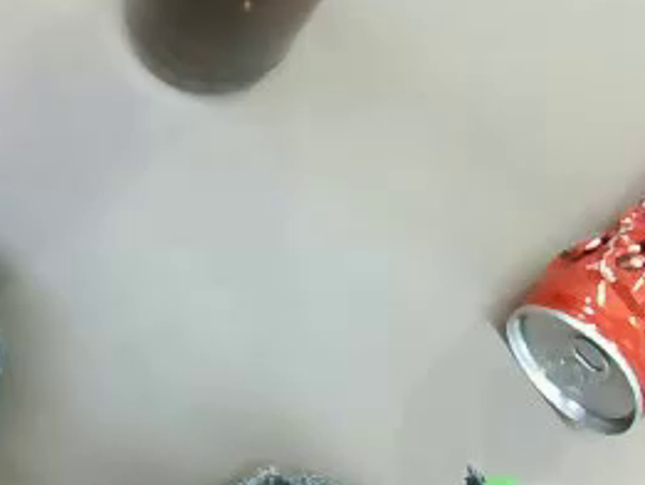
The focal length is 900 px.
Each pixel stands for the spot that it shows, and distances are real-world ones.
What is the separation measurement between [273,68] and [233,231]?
5.2 centimetres

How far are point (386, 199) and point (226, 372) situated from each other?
0.246ft

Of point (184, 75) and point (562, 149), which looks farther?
point (562, 149)

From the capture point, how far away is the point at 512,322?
0.28 meters

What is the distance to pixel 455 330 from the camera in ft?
0.93

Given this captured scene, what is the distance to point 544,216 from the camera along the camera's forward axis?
0.983 ft

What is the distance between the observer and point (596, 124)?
0.31 meters

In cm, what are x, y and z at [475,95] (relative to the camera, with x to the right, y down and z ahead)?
(5.3, -5.0, 29.9)

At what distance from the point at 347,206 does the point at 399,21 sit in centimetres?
6.8

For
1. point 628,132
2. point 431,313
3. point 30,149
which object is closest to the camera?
point 30,149

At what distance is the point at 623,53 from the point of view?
0.32m

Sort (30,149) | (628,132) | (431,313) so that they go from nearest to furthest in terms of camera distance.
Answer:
(30,149)
(431,313)
(628,132)

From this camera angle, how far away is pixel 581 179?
30.7 centimetres

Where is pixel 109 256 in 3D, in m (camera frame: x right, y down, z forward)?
(-0.062, 0.004, 0.257)

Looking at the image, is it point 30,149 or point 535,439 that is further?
point 535,439

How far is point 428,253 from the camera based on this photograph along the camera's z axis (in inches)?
11.23

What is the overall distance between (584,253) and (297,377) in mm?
95

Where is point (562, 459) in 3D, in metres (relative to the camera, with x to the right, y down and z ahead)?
(0.082, 0.071, 0.288)

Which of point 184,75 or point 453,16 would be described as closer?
point 184,75

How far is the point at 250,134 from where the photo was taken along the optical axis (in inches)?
10.81

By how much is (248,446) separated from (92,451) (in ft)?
0.15

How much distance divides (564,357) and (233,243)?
0.354 ft

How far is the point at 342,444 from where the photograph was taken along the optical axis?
268 millimetres
